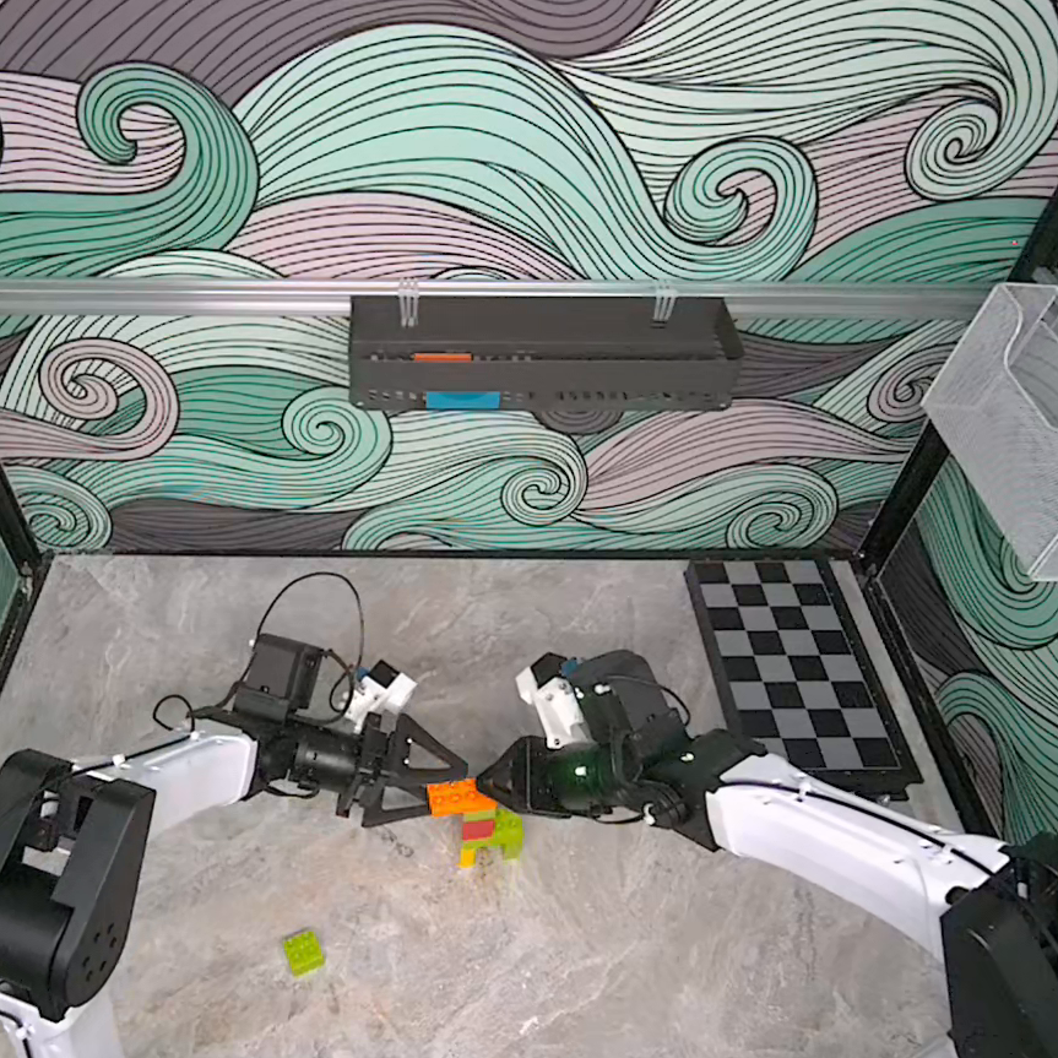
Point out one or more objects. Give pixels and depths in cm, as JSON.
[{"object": "black checkerboard", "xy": [799, 672], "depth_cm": 106.2}]
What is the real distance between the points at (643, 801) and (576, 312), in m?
0.556
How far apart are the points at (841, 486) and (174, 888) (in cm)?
98.0
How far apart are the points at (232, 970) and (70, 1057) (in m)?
0.326
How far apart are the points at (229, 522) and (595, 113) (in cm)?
67.1
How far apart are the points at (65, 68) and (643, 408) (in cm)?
71.5
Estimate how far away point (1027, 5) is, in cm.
77.8
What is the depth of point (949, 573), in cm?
111.6
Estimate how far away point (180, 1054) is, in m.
0.821
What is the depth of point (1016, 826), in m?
1.003
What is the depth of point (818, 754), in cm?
98.8
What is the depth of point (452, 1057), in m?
0.820
